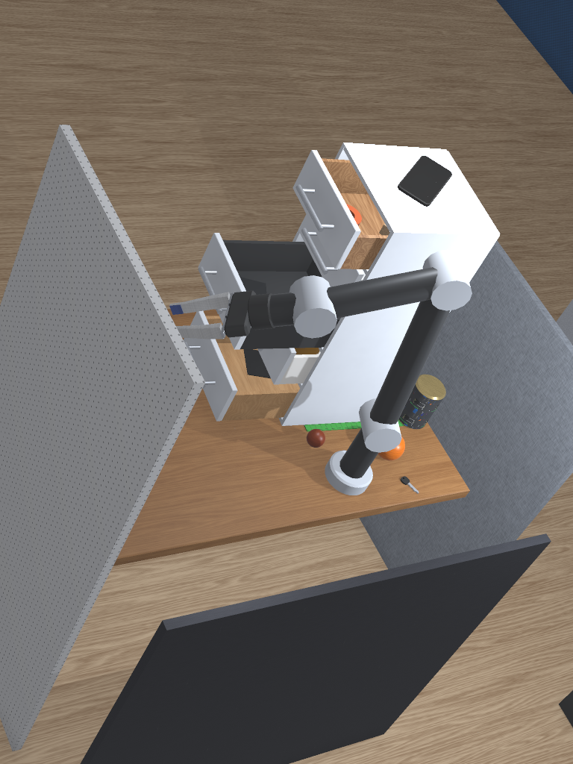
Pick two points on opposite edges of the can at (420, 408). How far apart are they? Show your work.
True size ≈ 12.4 cm
Opposite edges: (411, 428), (436, 377)
Size in the image = √((436 - 411)² + (428 - 377)²) = 57 px
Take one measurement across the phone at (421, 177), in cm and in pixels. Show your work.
True size ≈ 7.0 cm
Opposite edges: (410, 169), (438, 191)
Size in the image = √((438 - 410)² + (191 - 169)²) = 36 px
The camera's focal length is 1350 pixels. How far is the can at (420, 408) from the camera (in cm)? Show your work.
Distance from the camera = focal length · true size / size in the image = 1350 · 12.4 / 57 = 293.7 cm
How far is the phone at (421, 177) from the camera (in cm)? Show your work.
Distance from the camera = focal length · true size / size in the image = 1350 · 7.0 / 36 = 262.5 cm
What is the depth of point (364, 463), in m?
2.758
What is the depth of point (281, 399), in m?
2.810
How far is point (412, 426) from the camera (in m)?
2.996
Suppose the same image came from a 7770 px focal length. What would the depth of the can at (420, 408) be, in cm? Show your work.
Distance from the camera = focal length · true size / size in the image = 7770 · 12.4 / 57 = 1690.3 cm
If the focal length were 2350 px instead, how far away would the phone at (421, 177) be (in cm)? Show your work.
Distance from the camera = focal length · true size / size in the image = 2350 · 7.0 / 36 = 456.9 cm
